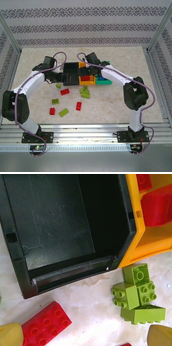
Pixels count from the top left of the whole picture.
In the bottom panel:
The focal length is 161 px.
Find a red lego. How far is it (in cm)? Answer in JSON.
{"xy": [43, 329], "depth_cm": 18.7}
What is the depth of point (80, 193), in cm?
21.8
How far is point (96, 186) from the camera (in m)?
0.186
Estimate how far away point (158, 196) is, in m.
0.150
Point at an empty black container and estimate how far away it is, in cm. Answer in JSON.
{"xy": [17, 252], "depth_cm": 11.7}
